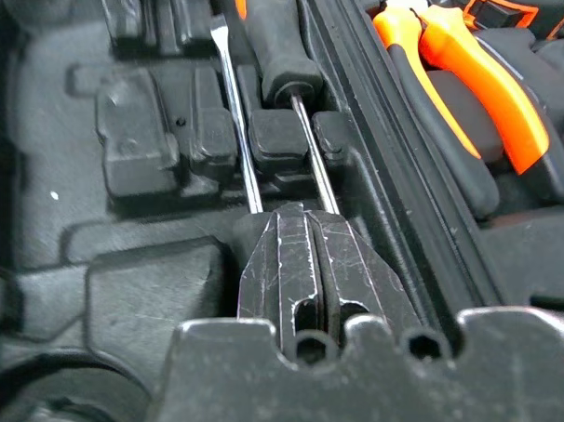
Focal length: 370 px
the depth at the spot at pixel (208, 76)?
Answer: 138 millimeters
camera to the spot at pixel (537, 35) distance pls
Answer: 179 millimeters
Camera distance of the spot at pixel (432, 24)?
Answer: 160 millimeters
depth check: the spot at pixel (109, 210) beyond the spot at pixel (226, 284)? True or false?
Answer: true
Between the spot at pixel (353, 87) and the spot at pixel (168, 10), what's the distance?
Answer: 90 millimeters
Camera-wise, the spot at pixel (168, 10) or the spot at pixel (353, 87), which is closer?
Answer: the spot at pixel (353, 87)
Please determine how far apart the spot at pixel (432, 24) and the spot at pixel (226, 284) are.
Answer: 143 millimeters
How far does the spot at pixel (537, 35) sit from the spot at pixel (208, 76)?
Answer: 163 millimeters
